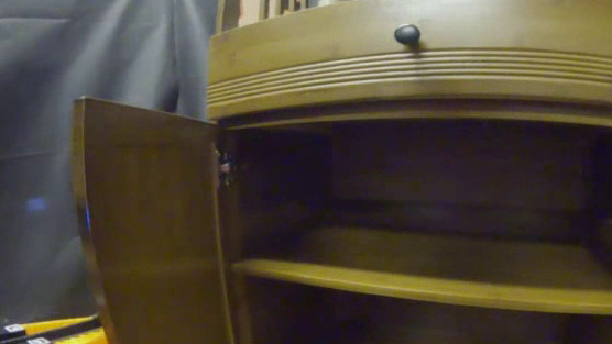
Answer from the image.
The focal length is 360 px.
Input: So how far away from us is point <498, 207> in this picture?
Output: Estimated at 6.8in.
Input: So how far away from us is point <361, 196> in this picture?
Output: Estimated at 8.5in.
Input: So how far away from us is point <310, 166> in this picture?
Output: Estimated at 8.2in.
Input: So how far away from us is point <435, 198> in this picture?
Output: Estimated at 7.6in.
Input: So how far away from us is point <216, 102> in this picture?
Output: Estimated at 5.4in.
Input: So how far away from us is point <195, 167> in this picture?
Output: Estimated at 5.1in.
